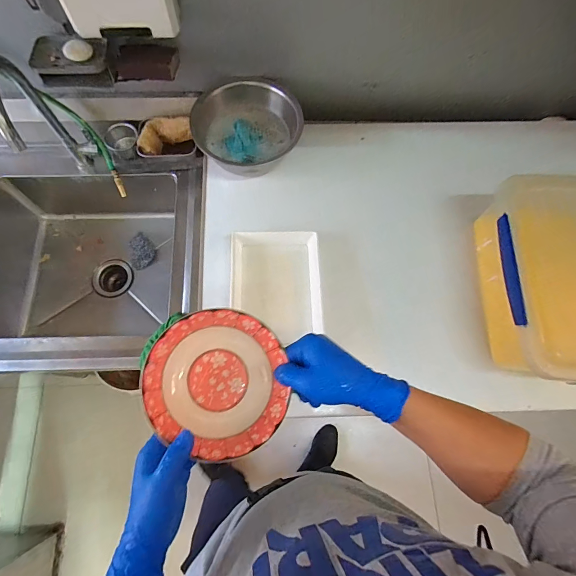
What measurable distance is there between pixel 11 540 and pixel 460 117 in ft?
7.650

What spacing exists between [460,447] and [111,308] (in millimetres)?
887

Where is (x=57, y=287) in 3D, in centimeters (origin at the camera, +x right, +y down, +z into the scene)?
(-67.7, -0.2, 92.0)

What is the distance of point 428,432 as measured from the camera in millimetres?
364

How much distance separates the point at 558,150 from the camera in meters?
0.856

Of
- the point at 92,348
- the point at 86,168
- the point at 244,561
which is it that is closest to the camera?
the point at 244,561

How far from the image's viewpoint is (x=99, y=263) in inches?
37.85

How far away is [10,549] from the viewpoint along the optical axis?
4.023ft

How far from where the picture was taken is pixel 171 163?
0.791m

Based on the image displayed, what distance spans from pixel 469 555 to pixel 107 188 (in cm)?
110.3

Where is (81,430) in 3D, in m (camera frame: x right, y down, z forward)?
(-0.929, 0.639, 1.398)

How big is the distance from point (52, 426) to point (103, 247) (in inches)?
38.99

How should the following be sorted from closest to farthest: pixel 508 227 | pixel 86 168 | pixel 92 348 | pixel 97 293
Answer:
pixel 508 227, pixel 92 348, pixel 86 168, pixel 97 293

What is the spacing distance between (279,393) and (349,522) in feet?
0.479

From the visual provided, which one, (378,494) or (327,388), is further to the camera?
(378,494)

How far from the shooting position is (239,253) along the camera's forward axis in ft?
2.164

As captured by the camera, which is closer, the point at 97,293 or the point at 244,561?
the point at 244,561

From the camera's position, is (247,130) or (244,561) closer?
(244,561)

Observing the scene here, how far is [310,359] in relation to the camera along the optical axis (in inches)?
14.82

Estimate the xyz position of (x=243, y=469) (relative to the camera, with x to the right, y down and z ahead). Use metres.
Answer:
(-0.190, 0.758, 1.336)

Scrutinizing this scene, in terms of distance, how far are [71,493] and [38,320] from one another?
91.7 centimetres

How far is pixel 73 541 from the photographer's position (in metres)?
1.240

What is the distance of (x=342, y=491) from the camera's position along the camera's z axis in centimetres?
39.5
